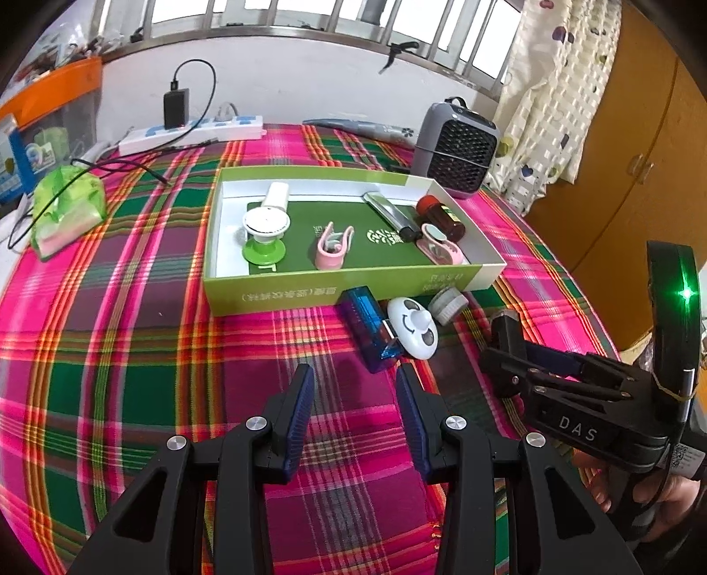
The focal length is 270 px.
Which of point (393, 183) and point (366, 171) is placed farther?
point (393, 183)

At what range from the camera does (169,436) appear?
107mm

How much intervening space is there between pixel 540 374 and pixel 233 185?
28.8 centimetres

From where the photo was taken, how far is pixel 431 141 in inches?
11.52

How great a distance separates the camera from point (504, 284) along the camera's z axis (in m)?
0.255

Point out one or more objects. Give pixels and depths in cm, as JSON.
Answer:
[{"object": "block", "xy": [508, 336], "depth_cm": 16.5}]

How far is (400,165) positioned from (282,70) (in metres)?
0.368

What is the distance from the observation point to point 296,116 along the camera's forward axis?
52.4cm

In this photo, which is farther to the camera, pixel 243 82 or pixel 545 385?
pixel 243 82

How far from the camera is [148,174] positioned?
249mm

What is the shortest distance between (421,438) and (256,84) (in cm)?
66.5

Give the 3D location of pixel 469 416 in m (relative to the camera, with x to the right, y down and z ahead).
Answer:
(0.076, 0.075, 0.155)

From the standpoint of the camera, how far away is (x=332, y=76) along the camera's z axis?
46.9cm

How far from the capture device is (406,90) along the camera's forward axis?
1.779 ft

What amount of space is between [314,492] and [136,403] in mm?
110

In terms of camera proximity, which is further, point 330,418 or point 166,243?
point 166,243

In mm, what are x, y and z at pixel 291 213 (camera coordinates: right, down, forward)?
(-57, -81, 240)

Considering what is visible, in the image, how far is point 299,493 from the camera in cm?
10.8
